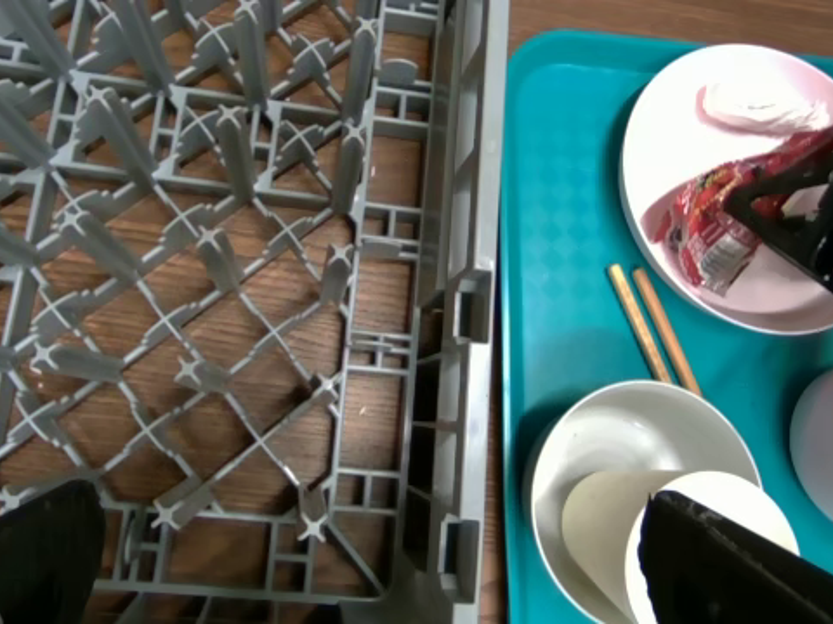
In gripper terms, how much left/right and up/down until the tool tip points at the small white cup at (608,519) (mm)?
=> 106 millimetres right; 122 millimetres down.
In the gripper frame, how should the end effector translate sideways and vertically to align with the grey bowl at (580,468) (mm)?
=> 115 millimetres right; 143 millimetres down.
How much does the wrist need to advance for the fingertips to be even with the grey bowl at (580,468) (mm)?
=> 172 millimetres.
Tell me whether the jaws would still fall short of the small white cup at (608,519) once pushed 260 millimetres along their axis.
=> No.
